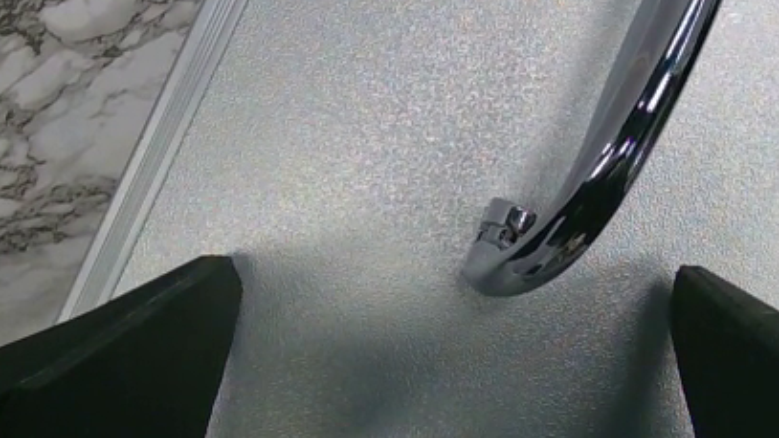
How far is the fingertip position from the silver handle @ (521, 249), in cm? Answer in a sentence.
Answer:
Distance from the claw tips to the silver handle @ (521, 249) is estimated at 2.9 centimeters.
